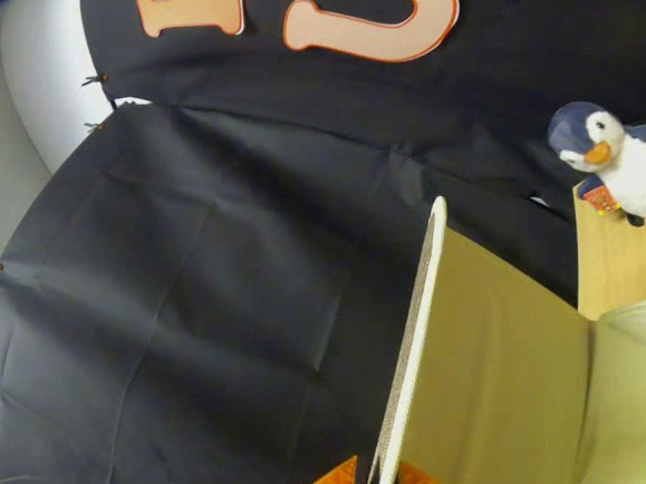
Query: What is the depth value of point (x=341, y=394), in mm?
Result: approx. 686 mm
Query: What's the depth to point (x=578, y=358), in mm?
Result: approx. 210 mm
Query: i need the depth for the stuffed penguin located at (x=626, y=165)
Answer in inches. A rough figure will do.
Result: approx. 13 in
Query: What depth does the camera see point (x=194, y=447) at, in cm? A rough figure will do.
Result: approx. 58 cm
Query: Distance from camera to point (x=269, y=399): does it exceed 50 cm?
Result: yes
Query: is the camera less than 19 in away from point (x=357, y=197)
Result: no
